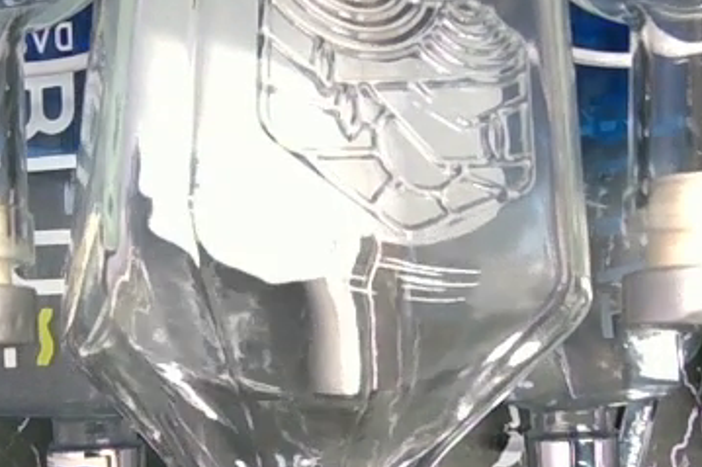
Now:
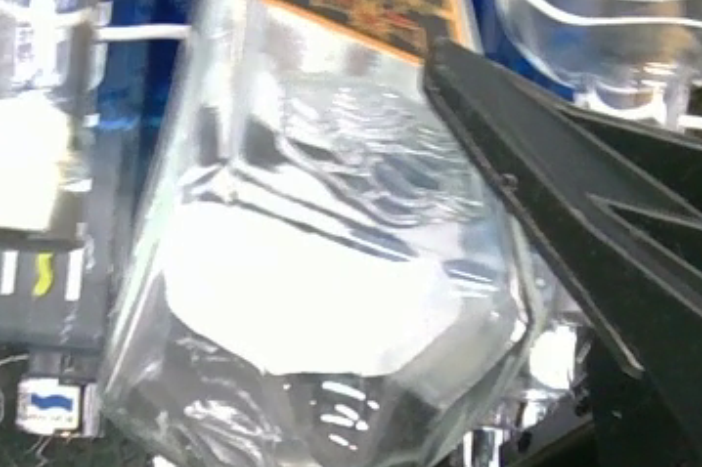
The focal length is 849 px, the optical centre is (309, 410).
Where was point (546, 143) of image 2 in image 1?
moved
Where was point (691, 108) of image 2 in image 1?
out of view
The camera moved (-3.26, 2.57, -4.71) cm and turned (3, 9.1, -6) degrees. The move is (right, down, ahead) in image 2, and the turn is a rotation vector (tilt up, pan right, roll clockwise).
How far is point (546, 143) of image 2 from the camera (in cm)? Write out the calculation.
Same point in image 1: it moved, so can't triangulate
Estimated depth ≈ 14.5 cm
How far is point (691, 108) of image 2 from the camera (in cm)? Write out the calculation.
Same point in image 1: out of view, so can't triangulate
Estimated depth ≈ 34.7 cm
